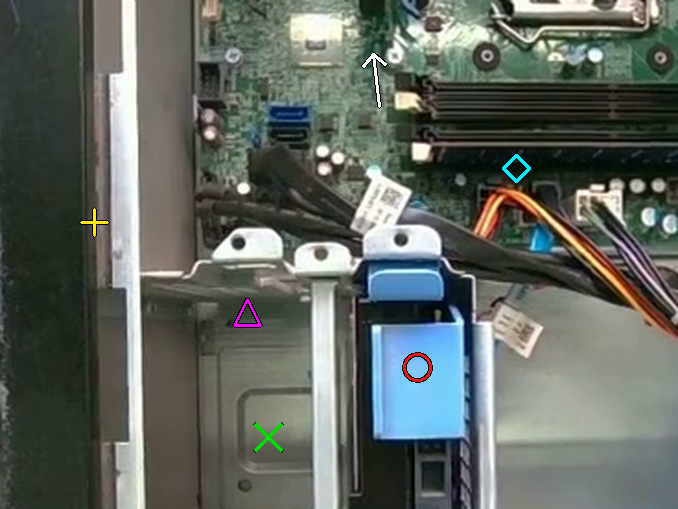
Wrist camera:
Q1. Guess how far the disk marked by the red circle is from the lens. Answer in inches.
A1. Maybe 6.4 inches.

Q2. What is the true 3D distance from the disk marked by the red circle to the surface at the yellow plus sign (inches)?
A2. Looks like 2.9 inches.

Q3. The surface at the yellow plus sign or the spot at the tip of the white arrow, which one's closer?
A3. I'd say the surface at the yellow plus sign.

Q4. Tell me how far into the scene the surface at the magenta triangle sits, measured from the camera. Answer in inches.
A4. That's 12.6 inches.

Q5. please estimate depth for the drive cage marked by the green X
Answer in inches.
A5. Maybe 12.4 inches.

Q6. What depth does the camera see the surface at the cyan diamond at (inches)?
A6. It's roughly 11.9 inches from the lens.

